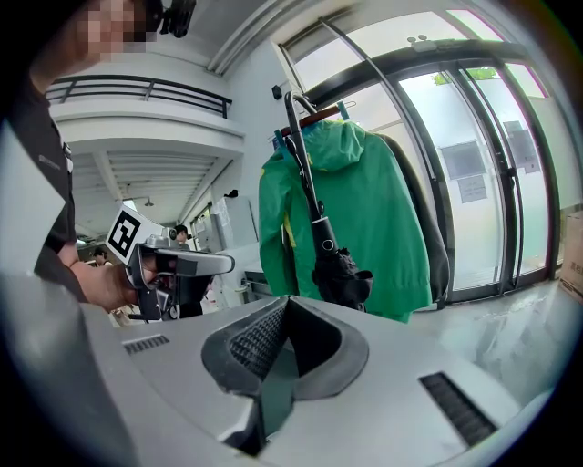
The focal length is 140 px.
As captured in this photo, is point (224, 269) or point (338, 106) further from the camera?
point (338, 106)

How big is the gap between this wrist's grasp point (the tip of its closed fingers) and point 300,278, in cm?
35.4

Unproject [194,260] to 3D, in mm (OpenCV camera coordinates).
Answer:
(-128, 38, 158)

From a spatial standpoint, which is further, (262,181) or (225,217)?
(225,217)

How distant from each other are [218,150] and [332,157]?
2.101 m

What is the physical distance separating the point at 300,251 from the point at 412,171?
43.9cm

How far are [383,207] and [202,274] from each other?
1.398 ft

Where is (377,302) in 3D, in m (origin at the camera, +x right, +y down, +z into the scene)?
(0.255, 0.211, 0.343)

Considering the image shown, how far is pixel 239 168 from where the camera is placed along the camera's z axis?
2.097 meters

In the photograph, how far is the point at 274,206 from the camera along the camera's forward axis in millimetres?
432

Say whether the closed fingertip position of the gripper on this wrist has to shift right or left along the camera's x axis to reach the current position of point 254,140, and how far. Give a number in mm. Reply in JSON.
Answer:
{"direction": "left", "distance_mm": 543}

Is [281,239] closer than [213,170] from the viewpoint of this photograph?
Yes

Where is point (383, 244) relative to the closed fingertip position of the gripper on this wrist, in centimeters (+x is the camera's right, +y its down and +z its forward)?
(25.6, -1.6, 22.8)

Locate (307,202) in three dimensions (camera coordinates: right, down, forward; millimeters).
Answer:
(35, -65, 301)

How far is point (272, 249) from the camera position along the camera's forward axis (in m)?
0.464

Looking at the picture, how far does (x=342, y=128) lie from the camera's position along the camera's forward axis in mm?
341

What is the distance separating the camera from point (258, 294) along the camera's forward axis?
1.345 meters

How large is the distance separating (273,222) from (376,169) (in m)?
0.347

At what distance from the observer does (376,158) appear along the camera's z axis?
33.3 centimetres

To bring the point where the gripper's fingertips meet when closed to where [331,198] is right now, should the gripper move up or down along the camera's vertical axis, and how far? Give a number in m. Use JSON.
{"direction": "up", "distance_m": 0.152}

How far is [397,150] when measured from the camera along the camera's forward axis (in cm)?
33.6

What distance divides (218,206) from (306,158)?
197.8 centimetres

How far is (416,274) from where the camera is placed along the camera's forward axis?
28.4 centimetres

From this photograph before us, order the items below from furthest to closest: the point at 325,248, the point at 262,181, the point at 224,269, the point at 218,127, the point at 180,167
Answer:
the point at 180,167, the point at 218,127, the point at 262,181, the point at 325,248, the point at 224,269

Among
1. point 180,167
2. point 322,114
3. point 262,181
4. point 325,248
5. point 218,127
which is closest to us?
point 325,248

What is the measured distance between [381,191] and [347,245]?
18.1 cm

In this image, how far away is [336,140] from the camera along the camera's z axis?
13.26 inches
